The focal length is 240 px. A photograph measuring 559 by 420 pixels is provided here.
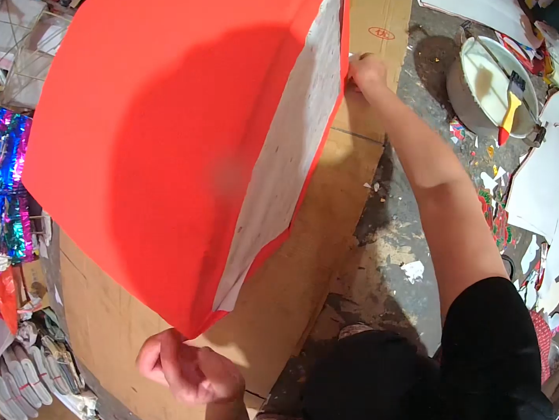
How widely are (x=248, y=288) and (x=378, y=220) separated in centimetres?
31.4

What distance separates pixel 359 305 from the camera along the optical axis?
1.506 ft

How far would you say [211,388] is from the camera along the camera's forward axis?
174mm

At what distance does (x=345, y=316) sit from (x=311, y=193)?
271 millimetres

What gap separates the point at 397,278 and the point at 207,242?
0.434 meters

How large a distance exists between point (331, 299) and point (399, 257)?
16.8 centimetres

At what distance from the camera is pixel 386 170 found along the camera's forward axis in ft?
1.433

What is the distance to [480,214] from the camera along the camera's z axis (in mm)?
186

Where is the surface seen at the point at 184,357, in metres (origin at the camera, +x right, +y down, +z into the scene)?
(-0.083, 0.125, 0.167)

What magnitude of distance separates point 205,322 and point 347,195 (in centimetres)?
36.9

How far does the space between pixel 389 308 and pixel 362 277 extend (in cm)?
9.8

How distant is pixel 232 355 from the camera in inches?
20.97

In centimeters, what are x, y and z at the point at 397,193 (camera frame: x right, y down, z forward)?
(23.0, -3.5, 43.2)

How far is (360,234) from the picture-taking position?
45.5 centimetres

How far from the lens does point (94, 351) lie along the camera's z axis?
0.758 metres

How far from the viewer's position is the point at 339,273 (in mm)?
468

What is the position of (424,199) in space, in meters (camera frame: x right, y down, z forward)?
(0.179, -0.016, 0.260)

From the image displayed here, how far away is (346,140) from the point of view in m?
0.450
